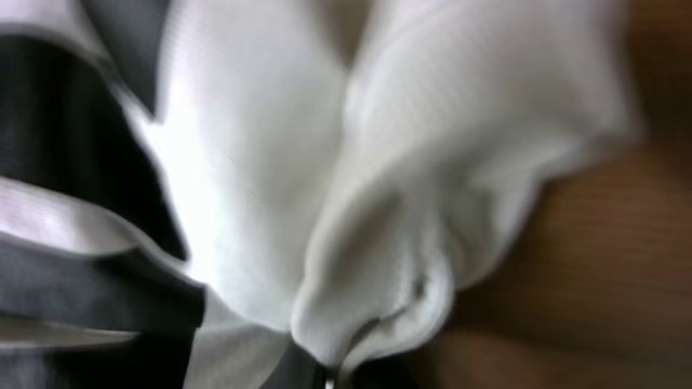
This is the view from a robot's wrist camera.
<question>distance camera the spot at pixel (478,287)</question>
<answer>Around 88 mm</answer>
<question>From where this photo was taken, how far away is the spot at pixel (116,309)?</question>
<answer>Around 135 mm</answer>
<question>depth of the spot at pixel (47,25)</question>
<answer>Around 110 mm</answer>
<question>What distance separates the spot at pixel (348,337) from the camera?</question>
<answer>Around 90 mm</answer>
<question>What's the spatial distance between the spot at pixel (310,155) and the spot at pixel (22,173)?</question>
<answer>Around 114 mm</answer>
